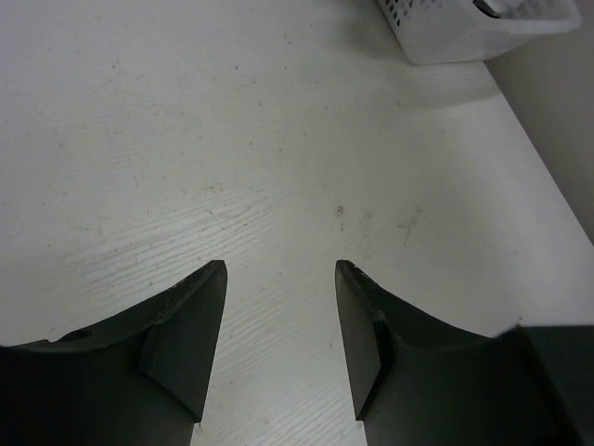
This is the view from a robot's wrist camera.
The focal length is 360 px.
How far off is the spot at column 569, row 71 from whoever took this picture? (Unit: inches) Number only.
19.8
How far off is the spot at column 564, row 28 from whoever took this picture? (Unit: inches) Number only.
17.1
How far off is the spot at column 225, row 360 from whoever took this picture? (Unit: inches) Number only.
9.6
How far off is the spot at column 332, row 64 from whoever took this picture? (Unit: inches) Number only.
15.1
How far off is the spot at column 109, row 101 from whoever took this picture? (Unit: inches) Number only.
10.4
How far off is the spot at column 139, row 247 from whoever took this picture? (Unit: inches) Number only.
9.5
